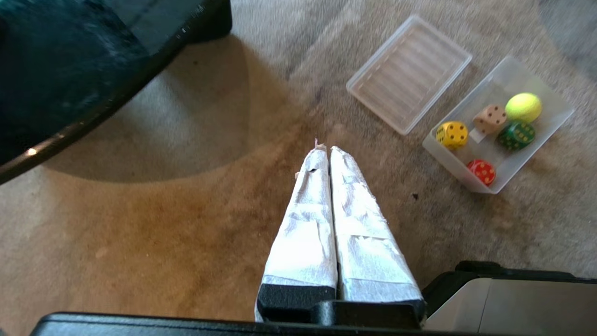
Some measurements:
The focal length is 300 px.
estimated depth of the box located at (555, 116) ... 654 mm
the surface at (426, 213) depth ... 673 mm
the surface at (373, 124) camera range ... 713 mm
sensor-to-surface at (97, 254) distance ... 663 mm
